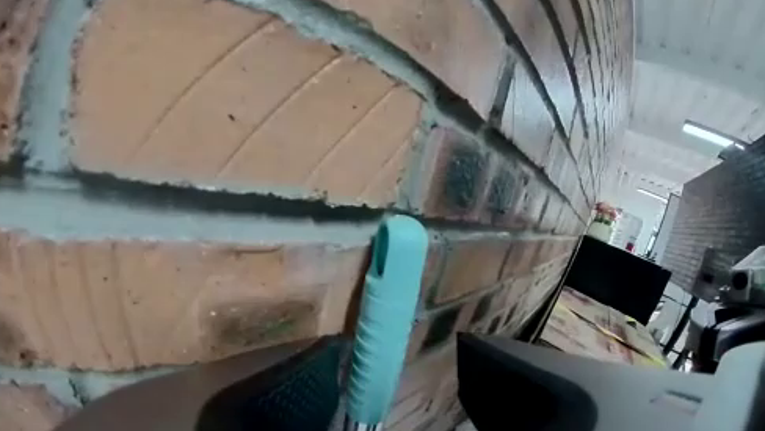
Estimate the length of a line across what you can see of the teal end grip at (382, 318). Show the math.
Actual size ≈ 2.2 cm
Edges: (359, 314), (411, 325)
Apparent size = √((411 - 359)² + (325 - 314)²) = 53 px
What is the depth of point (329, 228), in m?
0.084
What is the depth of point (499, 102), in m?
0.126
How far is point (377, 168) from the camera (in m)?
0.088
